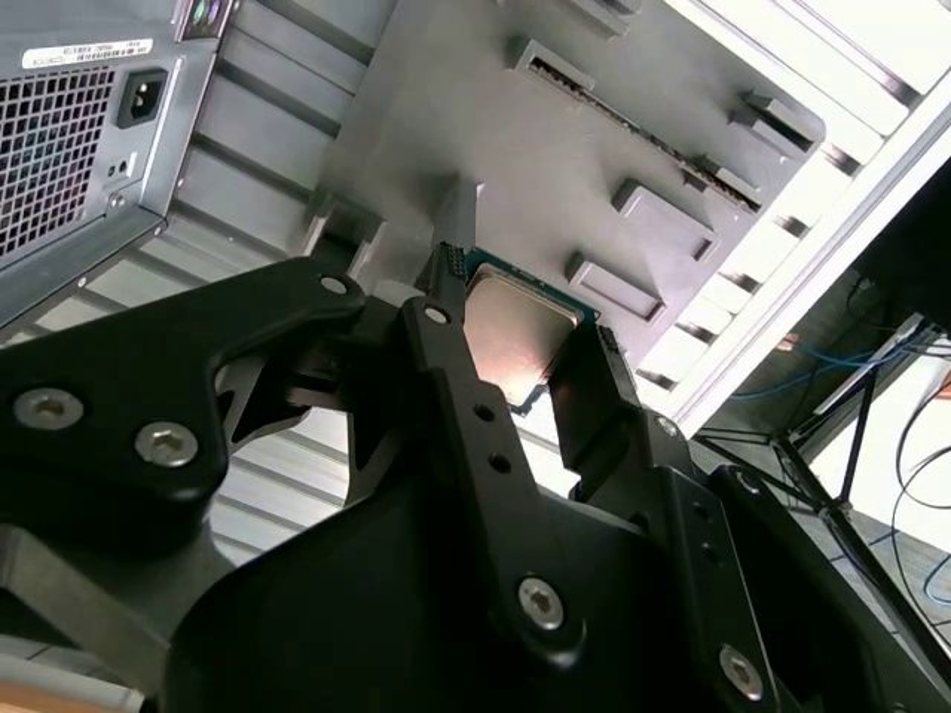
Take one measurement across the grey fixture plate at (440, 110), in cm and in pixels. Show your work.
True size ≈ 20.9 cm
Opposite edges: (358, 95), (760, 214)
Size in the image = √((760 − 358)² + (214 − 95)²) = 419 px
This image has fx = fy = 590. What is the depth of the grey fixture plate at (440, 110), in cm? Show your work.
Depth = focal length × true size ÷ size in the image = 590 × 20.9 ÷ 419 = 29.4 cm
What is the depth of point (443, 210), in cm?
29.7
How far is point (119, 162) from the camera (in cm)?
27.0
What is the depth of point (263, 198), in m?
0.320
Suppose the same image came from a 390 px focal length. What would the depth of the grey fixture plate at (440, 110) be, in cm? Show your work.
Depth = focal length × true size ÷ size in the image = 390 × 20.9 ÷ 419 = 19.5 cm
